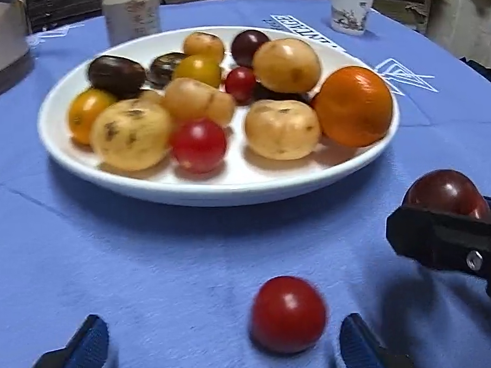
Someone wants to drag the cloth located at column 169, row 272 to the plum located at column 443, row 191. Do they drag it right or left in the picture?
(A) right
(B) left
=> A
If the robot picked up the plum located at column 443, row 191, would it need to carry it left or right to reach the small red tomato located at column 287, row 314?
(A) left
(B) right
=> A
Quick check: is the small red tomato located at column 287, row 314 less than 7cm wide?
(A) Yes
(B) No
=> A
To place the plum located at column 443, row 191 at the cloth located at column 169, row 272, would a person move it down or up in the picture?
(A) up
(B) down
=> B
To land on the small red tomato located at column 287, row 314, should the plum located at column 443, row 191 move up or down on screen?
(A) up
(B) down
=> B
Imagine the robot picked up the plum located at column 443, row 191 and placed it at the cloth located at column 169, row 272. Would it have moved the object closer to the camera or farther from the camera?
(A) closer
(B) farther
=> B
